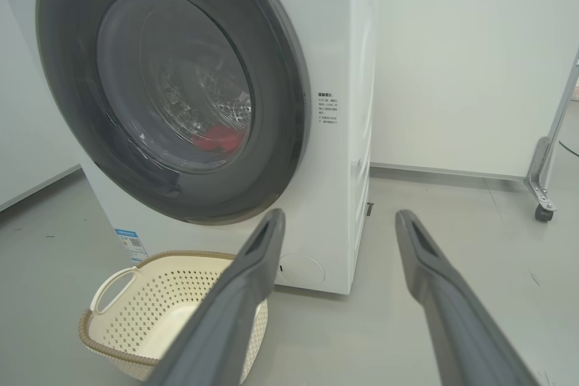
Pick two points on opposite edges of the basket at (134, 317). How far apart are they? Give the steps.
Actual span ≈ 22.6 cm
Edges: (106, 356), (182, 251)
Span in pixels = √((182 - 106)² + (356 - 251)²) = 130 px
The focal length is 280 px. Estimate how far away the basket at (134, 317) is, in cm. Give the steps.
Distance = focal length · actual span / span in pixels = 280 · 22.6 / 130 = 48.7 cm
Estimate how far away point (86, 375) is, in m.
0.516
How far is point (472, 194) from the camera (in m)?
1.046
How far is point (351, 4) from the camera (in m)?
0.342
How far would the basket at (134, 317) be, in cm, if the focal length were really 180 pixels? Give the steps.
Distance = focal length · actual span / span in pixels = 180 · 22.6 / 130 = 31.3 cm
